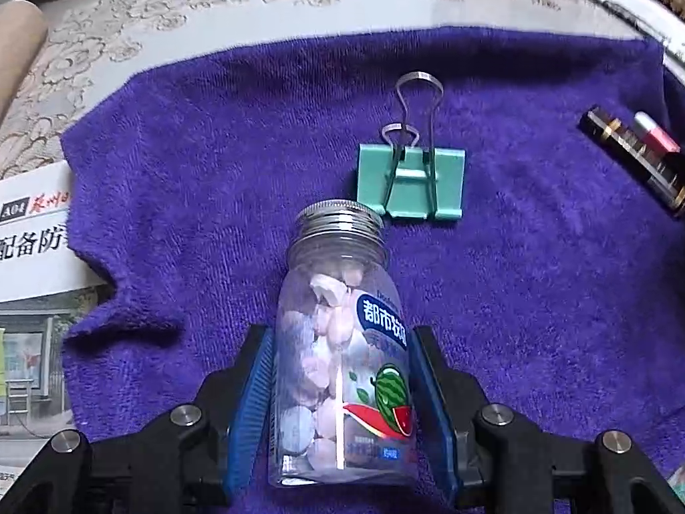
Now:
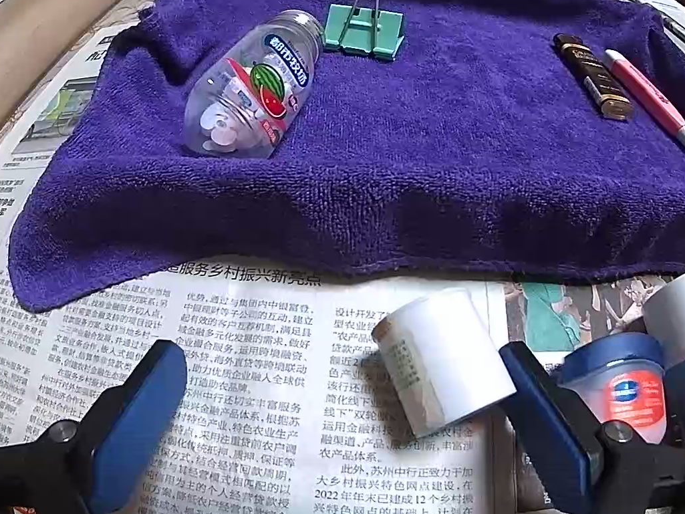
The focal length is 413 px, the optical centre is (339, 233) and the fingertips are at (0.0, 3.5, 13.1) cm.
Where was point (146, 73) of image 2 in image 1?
[149, 382]
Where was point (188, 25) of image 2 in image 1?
[149, 224]
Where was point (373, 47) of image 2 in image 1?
[433, 210]
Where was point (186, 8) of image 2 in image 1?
[137, 198]
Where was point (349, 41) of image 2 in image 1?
[399, 204]
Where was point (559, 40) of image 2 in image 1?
[595, 119]
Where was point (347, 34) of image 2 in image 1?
[393, 192]
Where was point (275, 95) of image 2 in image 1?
[405, 405]
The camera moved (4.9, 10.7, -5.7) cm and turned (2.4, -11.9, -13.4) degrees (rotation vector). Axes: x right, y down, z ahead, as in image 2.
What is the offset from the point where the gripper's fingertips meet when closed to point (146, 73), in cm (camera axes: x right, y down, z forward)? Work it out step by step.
In image 1: (149, 382)
Lens distortion: too large to triangulate
Estimated depth ≈ 16.3 cm
Right of the camera ≈ -8.8 cm
Down from the camera ≈ -7.3 cm
Offset = (right, down, depth) - fingertips = (-8.8, -7.3, 16.3) - (0.0, 3.5, 13.1) = (-8.8, -10.8, 3.2) cm
Between the fingers? no
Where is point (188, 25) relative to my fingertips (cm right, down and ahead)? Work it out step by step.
In image 1: (149, 224)
Lens distortion: too large to triangulate
Estimated depth ≈ 19.7 cm
Right of the camera ≈ -8.4 cm
Down from the camera ≈ -11.6 cm
Offset = (right, down, depth) - fingertips = (-8.4, -11.6, 19.7) - (0.0, 3.5, 13.1) = (-8.4, -15.1, 6.6) cm
Between the fingers? no
